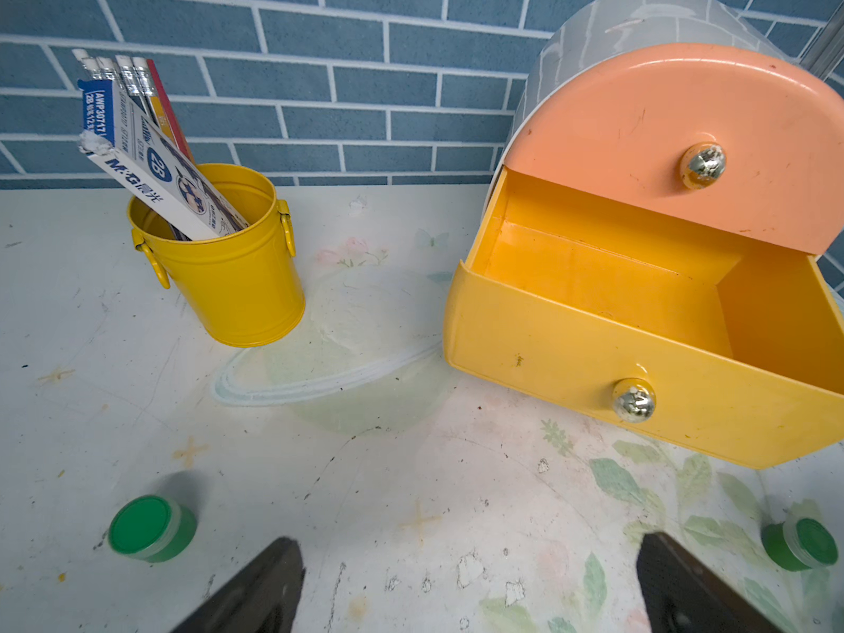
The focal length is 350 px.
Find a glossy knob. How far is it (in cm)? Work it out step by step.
Pixel: (631, 392)
Opposite edges: (634, 379), (634, 423)
Size in the image = 423 - 379 = 44 px
True size ~ 2.3 cm
Depth = focal length * true size / size in the image = 350 * 2.3 / 44 = 18.3 cm
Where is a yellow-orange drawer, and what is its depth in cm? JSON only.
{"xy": [600, 291], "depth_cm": 29.7}
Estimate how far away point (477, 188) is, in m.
0.538
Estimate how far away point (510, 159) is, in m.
0.233
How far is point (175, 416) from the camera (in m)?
0.287
